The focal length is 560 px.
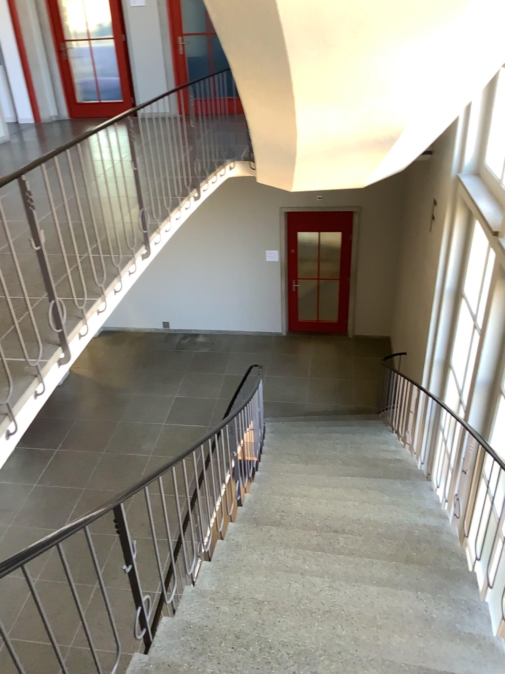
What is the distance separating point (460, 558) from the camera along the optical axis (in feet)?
11.8

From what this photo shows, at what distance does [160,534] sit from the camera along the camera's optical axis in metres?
2.63

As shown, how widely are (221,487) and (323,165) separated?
9.33 ft

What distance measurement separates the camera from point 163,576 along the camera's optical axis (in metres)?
2.68

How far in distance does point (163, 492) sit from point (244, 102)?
2.53 meters

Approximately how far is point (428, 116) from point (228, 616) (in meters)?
3.24

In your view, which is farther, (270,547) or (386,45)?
(270,547)

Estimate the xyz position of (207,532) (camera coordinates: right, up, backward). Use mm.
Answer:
(-279, -1292, -3578)

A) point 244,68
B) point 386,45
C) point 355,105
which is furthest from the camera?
point 355,105

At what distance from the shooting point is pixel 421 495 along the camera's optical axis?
481cm

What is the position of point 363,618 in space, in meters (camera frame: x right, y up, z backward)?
(0.56, -1.46, -2.82)

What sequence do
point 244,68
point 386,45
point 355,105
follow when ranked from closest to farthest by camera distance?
point 386,45, point 244,68, point 355,105

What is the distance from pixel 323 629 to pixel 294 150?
11.0ft

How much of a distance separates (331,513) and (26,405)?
8.34 feet

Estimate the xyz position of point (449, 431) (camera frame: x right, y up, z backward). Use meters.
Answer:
(1.54, -0.79, -4.35)

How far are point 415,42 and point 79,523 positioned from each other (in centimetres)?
254

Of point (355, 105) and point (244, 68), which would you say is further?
point (355, 105)

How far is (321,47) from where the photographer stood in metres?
2.69

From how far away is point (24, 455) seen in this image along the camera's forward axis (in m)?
2.62

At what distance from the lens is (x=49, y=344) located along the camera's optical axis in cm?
285

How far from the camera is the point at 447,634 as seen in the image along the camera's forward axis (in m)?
2.76

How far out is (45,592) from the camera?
170 cm

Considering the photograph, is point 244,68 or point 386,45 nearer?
point 386,45
